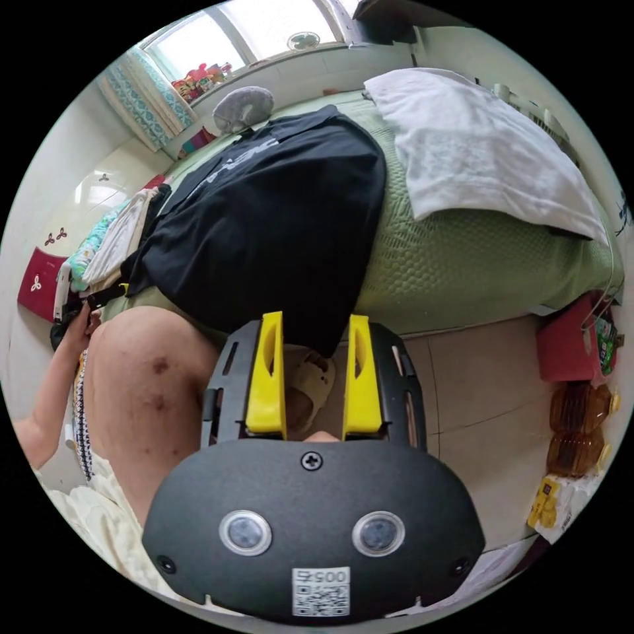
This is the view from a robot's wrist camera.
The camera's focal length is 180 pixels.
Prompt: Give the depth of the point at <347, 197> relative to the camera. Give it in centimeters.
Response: ~14.8 centimeters

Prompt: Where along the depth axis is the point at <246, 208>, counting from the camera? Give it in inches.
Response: ~7.2 inches

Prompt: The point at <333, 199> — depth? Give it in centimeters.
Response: ~15.1 centimeters

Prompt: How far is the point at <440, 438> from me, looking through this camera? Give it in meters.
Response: ~0.426 meters

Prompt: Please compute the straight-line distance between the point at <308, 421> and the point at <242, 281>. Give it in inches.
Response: ~20.4 inches

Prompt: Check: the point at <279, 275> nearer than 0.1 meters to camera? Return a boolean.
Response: false

